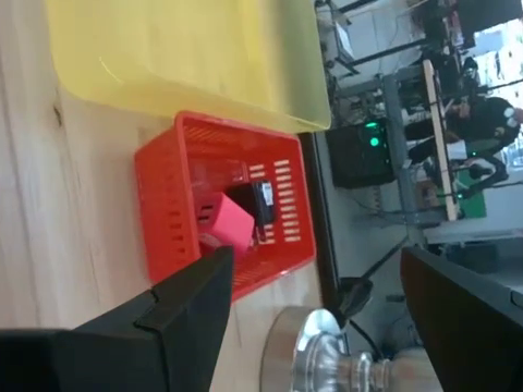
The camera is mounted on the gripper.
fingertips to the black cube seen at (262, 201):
19.3cm
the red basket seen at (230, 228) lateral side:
left
